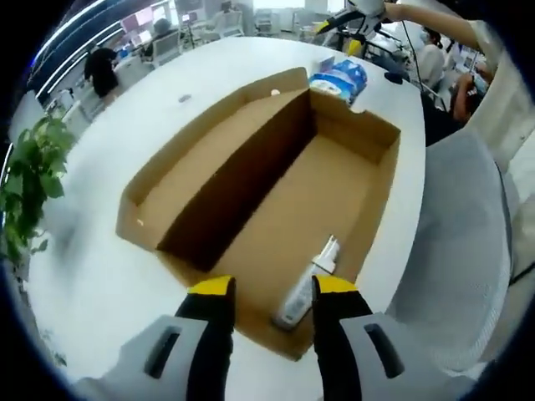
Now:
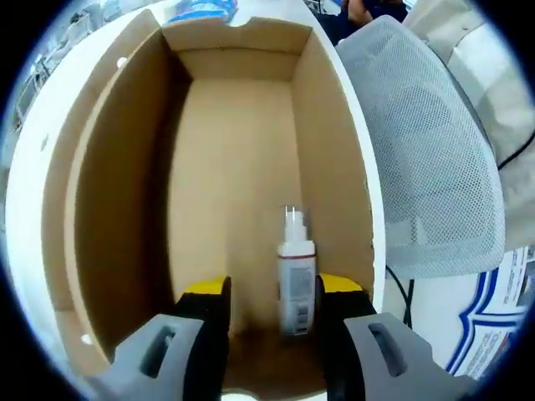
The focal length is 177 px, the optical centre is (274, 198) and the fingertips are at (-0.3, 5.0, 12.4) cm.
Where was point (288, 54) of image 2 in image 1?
[381, 144]
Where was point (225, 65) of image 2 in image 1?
[340, 134]
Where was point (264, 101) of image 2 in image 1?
[354, 171]
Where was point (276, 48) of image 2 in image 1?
[373, 138]
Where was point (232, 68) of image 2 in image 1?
[344, 139]
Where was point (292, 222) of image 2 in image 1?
[331, 247]
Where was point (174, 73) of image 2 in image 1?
[306, 122]
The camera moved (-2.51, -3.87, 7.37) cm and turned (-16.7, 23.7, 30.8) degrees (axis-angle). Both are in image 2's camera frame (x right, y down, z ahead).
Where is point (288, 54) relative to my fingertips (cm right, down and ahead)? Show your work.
Same point in image 1: (381, 144)
Lens distortion: too large to triangulate
Depth ≈ 14.6 cm
Right of the camera ≈ 1.6 cm
Down from the camera ≈ -15.9 cm
From the fingertips = (right, down, depth) - fingertips = (1.6, -15.9, 14.6) - (-0.3, 5.0, 12.4) = (1.9, -20.9, 2.2) cm
Would closing now pinch that exact spot? no
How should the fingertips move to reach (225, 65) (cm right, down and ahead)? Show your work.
Same point in image 1: (340, 134)
Lens distortion: too large to triangulate
Depth ≈ 15.5 cm
Right of the camera ≈ -5.6 cm
Down from the camera ≈ -15.3 cm
From the fingertips = (right, down, depth) - fingertips = (-5.6, -15.3, 15.5) - (-0.3, 5.0, 12.4) = (-5.3, -20.3, 3.1) cm
Would closing now pinch that exact spot? no
